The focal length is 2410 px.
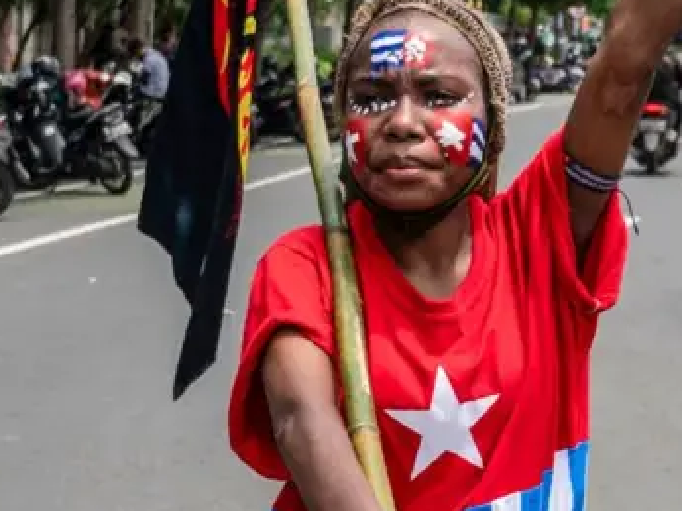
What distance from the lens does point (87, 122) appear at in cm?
2025

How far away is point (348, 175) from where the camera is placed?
2759 millimetres

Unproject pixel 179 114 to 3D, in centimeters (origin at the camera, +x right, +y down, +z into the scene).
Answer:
(-20, -18, 307)

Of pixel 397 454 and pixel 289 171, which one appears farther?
pixel 289 171

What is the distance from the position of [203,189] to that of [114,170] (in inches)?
684

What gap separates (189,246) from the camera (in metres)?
3.02

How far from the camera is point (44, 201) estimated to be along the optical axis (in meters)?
19.6

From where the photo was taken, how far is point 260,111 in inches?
1153

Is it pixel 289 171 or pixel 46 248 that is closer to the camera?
pixel 46 248

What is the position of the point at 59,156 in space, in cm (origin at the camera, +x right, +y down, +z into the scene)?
(-232, -82, 2008)

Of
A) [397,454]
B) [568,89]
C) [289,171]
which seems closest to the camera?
[397,454]

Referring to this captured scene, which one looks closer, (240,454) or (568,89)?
(240,454)

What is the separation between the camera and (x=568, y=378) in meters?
2.78

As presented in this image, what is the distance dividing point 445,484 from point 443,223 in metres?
0.30

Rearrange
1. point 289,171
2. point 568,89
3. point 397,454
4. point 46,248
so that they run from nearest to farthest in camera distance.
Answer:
1. point 397,454
2. point 46,248
3. point 289,171
4. point 568,89

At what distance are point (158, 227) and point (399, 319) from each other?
1.71 feet

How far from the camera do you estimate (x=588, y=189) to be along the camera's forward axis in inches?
107

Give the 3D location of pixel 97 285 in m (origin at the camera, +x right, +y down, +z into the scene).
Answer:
(-1.30, 0.16, 13.00)

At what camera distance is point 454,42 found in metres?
2.73

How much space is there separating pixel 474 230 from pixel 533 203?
75 millimetres

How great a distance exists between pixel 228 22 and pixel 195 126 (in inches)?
5.6

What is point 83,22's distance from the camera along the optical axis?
1657 inches

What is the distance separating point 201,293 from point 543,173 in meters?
0.47
